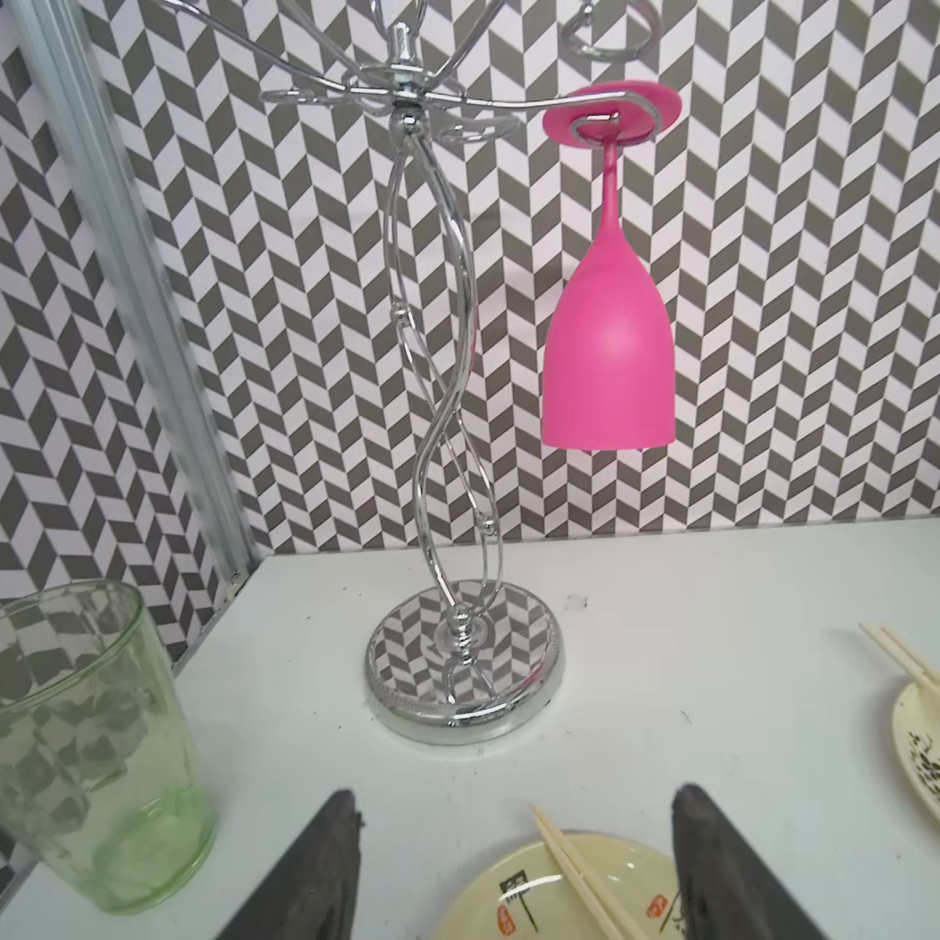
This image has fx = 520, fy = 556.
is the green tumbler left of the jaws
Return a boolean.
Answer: True
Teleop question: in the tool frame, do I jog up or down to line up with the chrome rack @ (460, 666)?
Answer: Down
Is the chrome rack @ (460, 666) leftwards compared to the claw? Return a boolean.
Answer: True
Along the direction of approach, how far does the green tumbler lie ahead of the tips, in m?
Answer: Roughly 0.079 m
